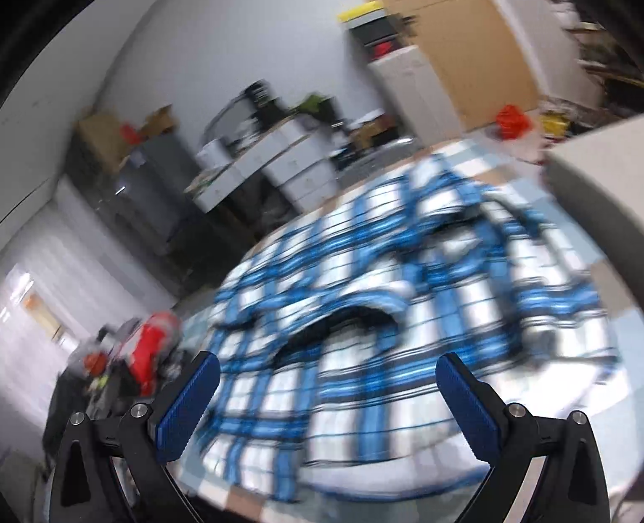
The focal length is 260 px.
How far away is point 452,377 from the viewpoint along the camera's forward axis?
0.278 ft

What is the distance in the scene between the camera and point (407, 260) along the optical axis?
0.272 metres

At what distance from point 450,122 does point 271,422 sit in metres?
1.544

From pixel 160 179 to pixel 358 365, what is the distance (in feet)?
6.237

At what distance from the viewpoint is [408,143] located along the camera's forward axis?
3.678 ft

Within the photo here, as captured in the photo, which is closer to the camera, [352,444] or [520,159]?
[352,444]

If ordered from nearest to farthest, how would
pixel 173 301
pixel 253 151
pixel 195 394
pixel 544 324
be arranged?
pixel 195 394, pixel 544 324, pixel 253 151, pixel 173 301

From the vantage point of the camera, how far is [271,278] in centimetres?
42.1

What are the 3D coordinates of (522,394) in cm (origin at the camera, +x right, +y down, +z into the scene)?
(13.6, 8.9, 11.9)

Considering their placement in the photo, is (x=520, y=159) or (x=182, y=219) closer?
(x=520, y=159)

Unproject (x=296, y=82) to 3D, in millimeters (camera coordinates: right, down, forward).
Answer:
(-188, -1294, 1539)

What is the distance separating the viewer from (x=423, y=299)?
0.239m

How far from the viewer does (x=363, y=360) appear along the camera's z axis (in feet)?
0.760

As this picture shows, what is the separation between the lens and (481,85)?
50.94 inches

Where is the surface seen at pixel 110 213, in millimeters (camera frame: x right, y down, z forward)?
(-1973, -484, 1796)

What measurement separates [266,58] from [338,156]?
1.093 metres

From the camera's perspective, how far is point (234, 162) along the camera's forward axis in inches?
57.89

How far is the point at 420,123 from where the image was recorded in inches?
47.79

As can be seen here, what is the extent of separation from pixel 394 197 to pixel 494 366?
275 mm

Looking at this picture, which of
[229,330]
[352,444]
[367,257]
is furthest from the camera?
[229,330]

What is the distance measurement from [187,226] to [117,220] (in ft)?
2.993

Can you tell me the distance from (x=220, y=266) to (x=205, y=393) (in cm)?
202.0

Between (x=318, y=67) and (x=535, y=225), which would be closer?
(x=535, y=225)
